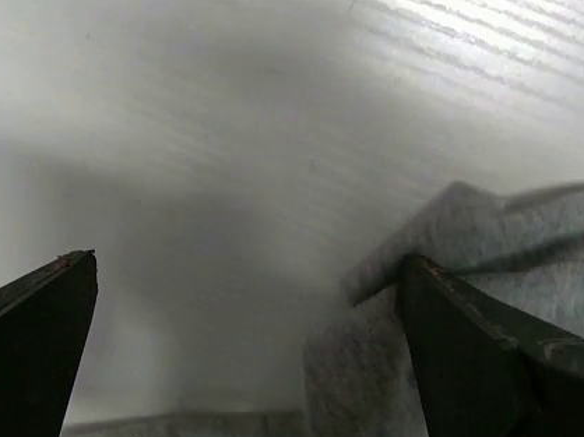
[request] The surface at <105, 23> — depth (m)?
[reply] 0.137
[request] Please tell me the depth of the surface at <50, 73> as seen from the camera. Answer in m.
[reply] 0.142
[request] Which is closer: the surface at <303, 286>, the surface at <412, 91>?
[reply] surface at <412, 91>
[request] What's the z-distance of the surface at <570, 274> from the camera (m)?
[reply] 0.147
